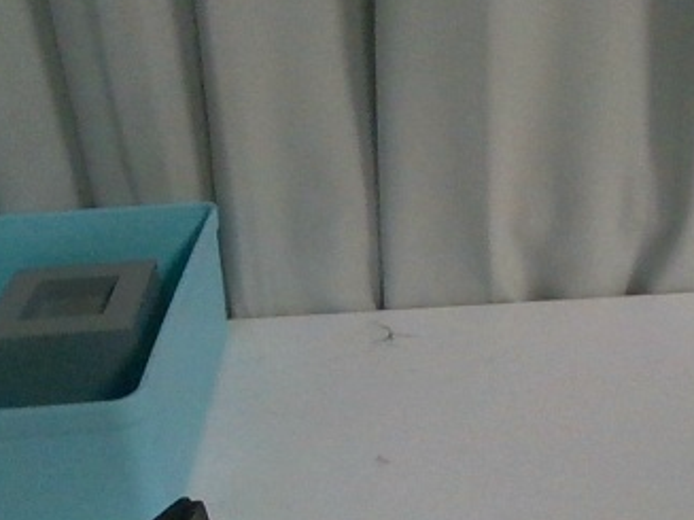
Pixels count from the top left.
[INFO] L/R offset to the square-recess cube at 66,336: left by 22.9 cm
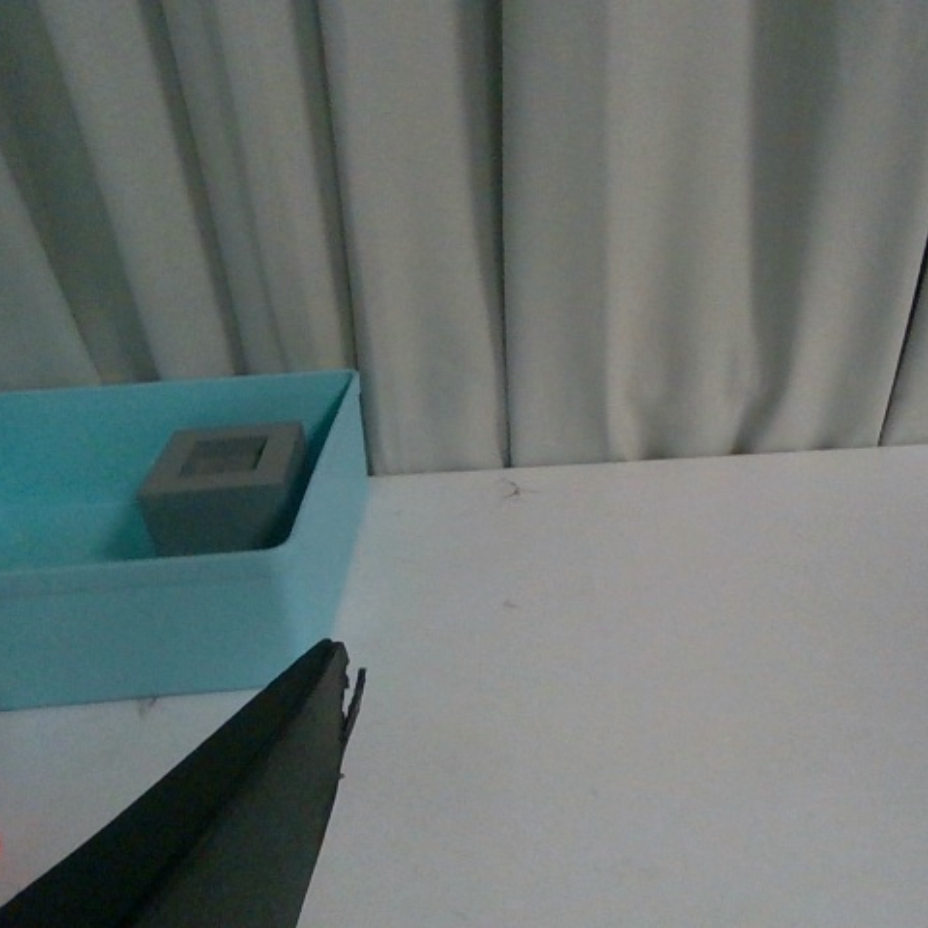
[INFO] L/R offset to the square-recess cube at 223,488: left by 22.7 cm
